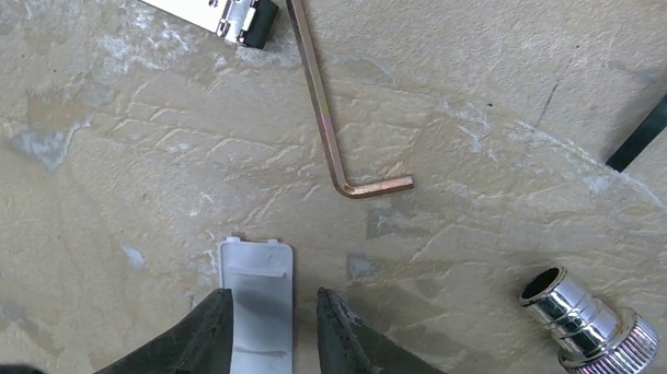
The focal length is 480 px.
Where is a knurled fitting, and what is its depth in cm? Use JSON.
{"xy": [605, 337], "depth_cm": 12.0}
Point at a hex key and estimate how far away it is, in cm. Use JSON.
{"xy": [354, 190], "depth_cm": 13.5}
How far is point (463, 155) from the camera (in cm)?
13.0
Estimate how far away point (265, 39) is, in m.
0.13
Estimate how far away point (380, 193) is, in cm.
13.3
